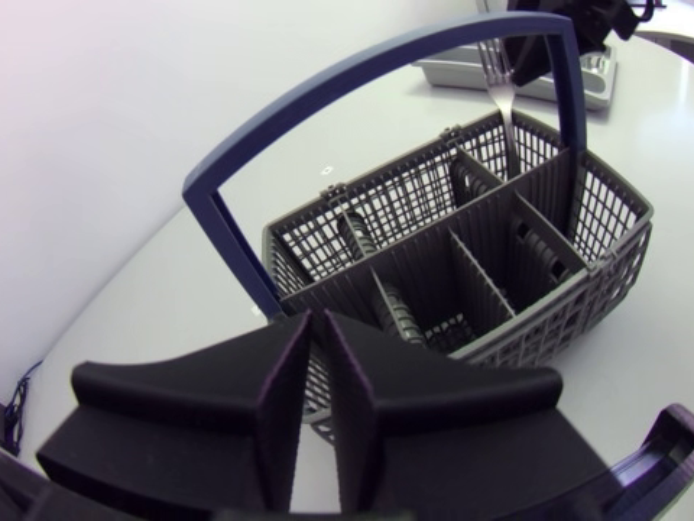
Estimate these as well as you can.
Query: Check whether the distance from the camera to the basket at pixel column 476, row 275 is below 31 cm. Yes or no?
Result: yes
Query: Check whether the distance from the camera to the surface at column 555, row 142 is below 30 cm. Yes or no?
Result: yes
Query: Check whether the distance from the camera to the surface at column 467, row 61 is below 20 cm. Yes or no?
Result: no
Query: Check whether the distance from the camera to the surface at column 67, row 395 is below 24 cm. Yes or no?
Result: no
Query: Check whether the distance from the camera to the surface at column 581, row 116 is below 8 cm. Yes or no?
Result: no
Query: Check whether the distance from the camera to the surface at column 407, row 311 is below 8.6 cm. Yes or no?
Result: no
